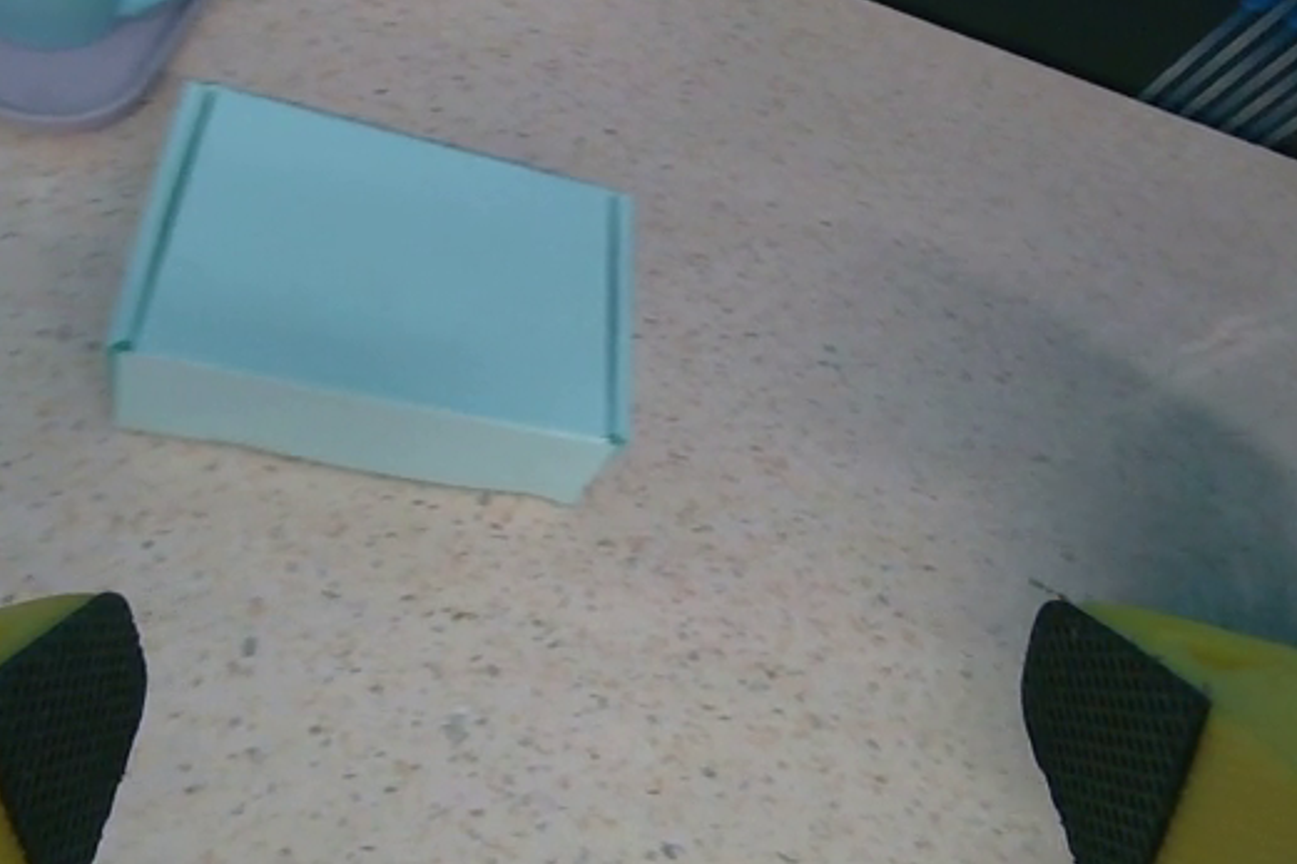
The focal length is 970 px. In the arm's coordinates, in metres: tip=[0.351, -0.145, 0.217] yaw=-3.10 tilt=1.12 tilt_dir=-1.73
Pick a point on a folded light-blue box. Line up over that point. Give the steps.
Folded light-blue box: at (372, 297)
Spot straight below the gripper: (282, 840)
Error right in the picture ≈ -0.004 m
Error up in the picture ≈ 0.142 m
Picture right, in the arm's axes = (cos(yaw), sin(yaw)) = (cos(-3.10), sin(-3.10)) = (-0.999, -0.042)
Picture up, in the arm's axes = (-sin(yaw), cos(yaw)) = (0.042, -0.999)
Move = error right · picture right + error up · picture up = -0.004 · (-0.999, -0.042) + 0.142 · (0.042, -0.999) = (0.010, -0.142) m
Goal = tip + move = (0.351, -0.145) + (0.010, -0.142) = (0.361, -0.287) m
Length of the move = √(0.010² + (-0.142)²) = 0.142 m
Already lined up (within 0.02 m)? 0.142 ≥ 0.02, so no
